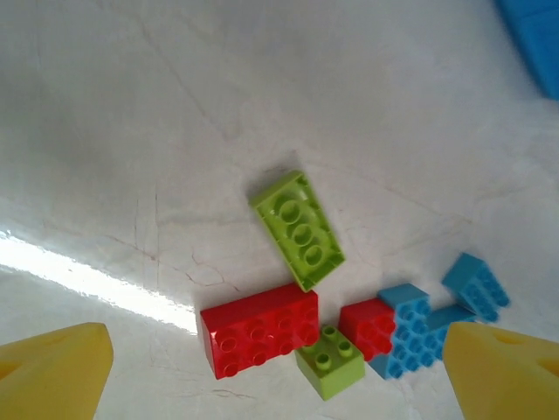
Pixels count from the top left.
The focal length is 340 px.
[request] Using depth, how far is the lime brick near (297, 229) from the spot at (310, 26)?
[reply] 101 mm.
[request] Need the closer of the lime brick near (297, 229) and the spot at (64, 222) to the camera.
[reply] The spot at (64, 222).
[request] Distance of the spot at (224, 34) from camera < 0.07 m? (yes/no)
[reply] No.
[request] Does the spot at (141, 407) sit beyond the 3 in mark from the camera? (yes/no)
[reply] Yes.
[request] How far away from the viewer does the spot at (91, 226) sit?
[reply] 148 mm.
